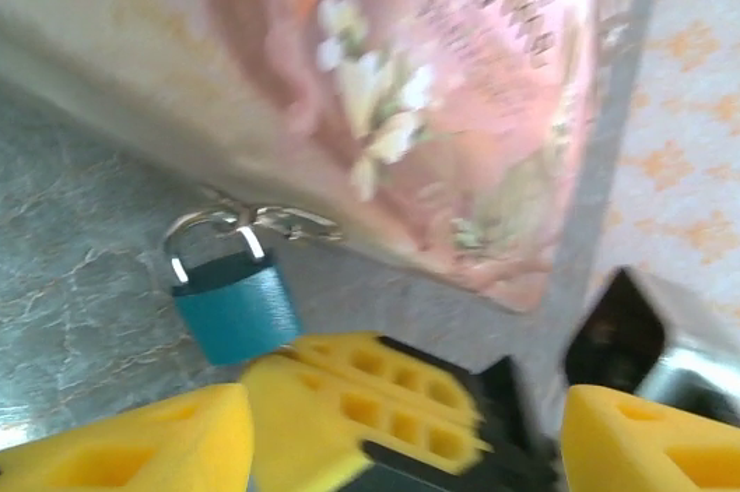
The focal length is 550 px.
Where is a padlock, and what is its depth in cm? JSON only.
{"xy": [234, 305], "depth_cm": 12.4}
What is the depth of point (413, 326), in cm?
30.1
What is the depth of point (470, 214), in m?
0.14
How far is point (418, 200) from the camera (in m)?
0.12
